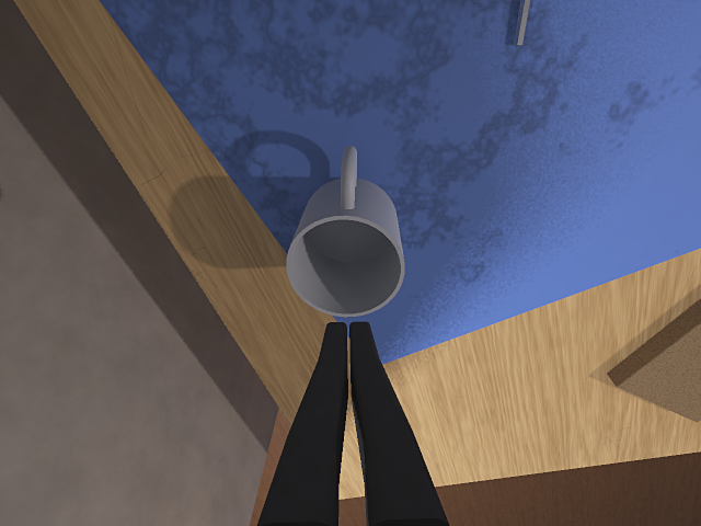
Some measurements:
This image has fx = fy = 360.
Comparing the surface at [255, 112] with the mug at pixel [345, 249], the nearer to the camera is the surface at [255, 112].
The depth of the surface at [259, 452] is 69.7 cm.
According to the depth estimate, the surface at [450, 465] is 52.7 cm from the camera.
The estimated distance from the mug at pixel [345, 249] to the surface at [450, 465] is 38.6 cm.
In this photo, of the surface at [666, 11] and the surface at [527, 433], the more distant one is the surface at [527, 433].
